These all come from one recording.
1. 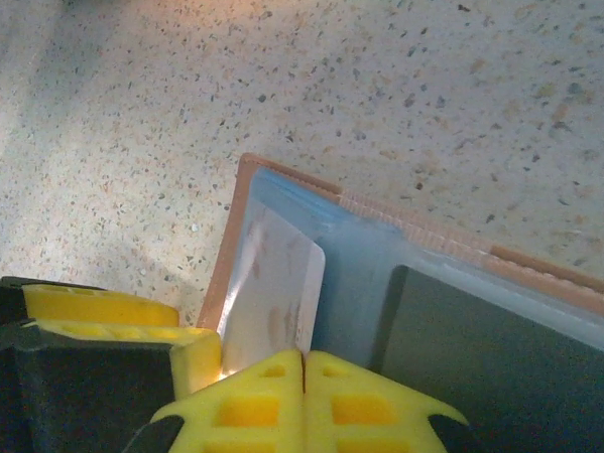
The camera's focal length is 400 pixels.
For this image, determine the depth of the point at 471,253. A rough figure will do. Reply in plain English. It's roughly 10 cm from the lens.
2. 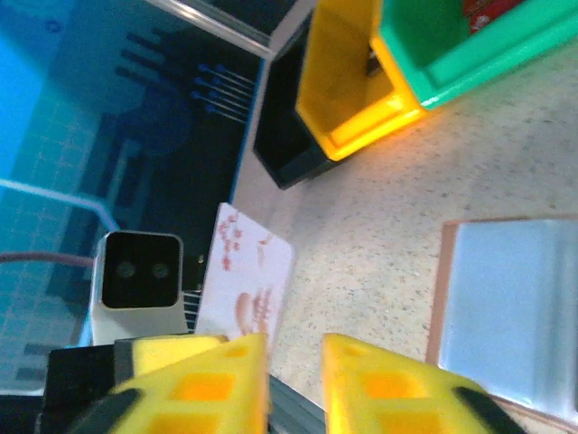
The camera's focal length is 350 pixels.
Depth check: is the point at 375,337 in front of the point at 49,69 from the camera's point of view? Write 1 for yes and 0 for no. 1
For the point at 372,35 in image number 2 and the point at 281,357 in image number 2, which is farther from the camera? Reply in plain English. The point at 281,357 in image number 2, by depth.
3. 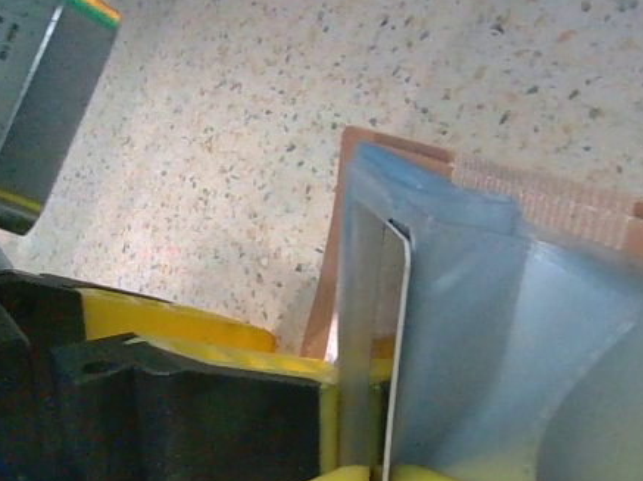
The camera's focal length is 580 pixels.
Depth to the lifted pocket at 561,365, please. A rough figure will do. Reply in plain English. 9 cm.
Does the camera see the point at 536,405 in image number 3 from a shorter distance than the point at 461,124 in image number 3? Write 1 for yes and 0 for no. 1
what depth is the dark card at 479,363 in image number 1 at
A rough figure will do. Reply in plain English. Close to 9 cm.
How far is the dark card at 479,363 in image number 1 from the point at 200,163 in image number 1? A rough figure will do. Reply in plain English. Estimated: 14 cm.
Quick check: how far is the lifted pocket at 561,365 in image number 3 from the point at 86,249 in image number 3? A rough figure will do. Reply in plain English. About 29 cm apart.
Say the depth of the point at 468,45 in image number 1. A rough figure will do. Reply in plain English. Around 11 cm.
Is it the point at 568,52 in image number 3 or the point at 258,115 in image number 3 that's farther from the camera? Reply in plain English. Probably the point at 258,115 in image number 3.
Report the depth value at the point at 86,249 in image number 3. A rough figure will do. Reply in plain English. Depth: 32 cm.
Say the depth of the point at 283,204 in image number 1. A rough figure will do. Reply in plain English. Estimated at 13 cm.
